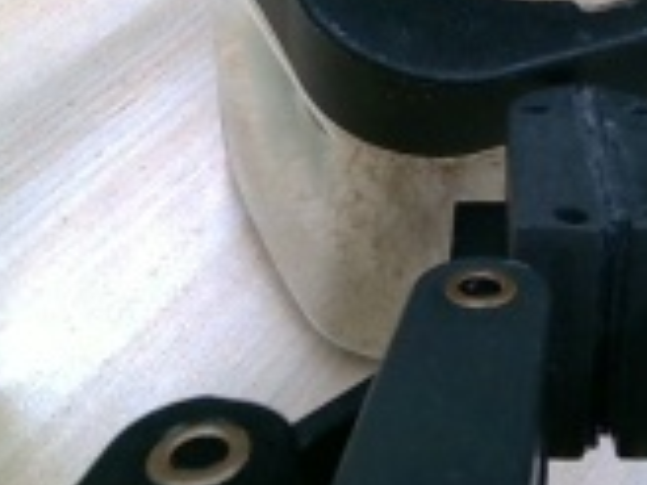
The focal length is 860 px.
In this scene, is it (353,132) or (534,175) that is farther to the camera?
(353,132)

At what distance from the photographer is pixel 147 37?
0.670ft

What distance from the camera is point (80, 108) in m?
0.19

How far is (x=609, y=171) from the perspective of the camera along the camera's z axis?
0.08m

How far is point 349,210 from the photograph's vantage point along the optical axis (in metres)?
0.12

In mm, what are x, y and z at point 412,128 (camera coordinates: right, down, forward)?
(9, -12, 90)

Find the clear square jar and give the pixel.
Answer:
(475, 84)

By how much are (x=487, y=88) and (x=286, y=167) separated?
58 mm

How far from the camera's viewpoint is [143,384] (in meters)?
0.16

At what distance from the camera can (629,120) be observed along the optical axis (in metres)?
0.08

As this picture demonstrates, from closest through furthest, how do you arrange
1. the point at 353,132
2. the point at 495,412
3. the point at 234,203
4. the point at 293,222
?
the point at 495,412 → the point at 353,132 → the point at 293,222 → the point at 234,203

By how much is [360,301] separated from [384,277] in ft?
0.04

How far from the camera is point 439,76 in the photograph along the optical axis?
3.39 inches

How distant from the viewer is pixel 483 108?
3.41 inches

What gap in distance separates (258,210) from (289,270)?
12 mm

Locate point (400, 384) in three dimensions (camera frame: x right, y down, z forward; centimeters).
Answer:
(0.6, 1.0, 6.4)

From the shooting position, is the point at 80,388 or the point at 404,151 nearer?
the point at 404,151

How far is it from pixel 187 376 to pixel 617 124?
0.10 meters
